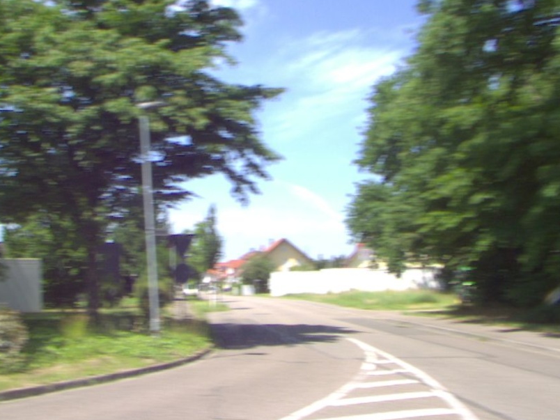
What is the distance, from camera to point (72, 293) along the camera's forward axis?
116 ft

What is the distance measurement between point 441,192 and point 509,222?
7.41 ft

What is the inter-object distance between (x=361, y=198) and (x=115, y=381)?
142 ft

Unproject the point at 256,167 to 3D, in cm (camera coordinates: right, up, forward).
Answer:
(-61, 98, 1684)

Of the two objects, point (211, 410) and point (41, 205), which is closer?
point (211, 410)

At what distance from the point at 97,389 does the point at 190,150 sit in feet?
34.1

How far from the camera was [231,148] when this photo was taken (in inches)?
701

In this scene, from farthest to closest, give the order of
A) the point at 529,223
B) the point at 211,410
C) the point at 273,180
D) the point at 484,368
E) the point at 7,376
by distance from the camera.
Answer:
1. the point at 529,223
2. the point at 273,180
3. the point at 484,368
4. the point at 7,376
5. the point at 211,410

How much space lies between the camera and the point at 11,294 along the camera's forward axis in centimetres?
2884

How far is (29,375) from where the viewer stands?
1010 centimetres

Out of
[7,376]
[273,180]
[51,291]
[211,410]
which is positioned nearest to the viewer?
[211,410]

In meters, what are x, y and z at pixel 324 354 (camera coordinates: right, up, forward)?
(0.94, -2.99, 14.85)

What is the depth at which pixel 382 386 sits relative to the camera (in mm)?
9988

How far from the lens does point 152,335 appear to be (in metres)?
15.5

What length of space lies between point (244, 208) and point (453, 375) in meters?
9.83

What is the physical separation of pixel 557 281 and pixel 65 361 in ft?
50.1

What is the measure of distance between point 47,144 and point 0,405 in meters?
10.4

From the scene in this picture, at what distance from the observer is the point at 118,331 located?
15.7 meters

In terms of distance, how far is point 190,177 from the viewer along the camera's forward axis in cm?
1846

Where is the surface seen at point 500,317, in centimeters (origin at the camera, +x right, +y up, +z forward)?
(733, -356, 2414)

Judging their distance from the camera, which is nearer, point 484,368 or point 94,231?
point 484,368

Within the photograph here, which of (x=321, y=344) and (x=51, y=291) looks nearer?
(x=321, y=344)

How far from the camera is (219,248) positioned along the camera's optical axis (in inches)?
1526
